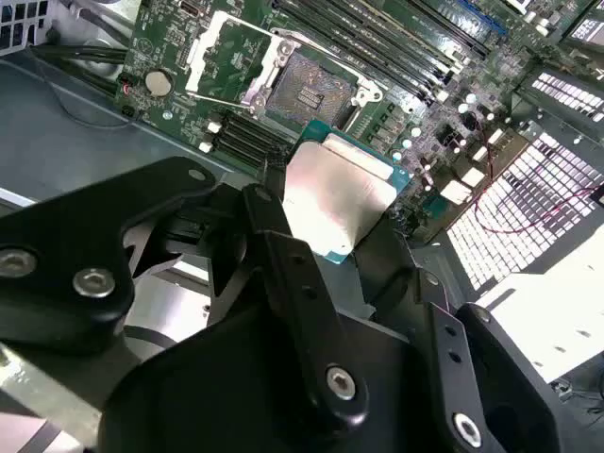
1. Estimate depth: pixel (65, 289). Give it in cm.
6.0 cm.
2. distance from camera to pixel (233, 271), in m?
0.100 m.
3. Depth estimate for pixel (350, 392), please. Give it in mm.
62 mm.
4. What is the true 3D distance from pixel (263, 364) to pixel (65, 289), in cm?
3.5 cm.
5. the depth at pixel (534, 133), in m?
0.290 m.
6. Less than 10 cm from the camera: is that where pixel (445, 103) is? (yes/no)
No.
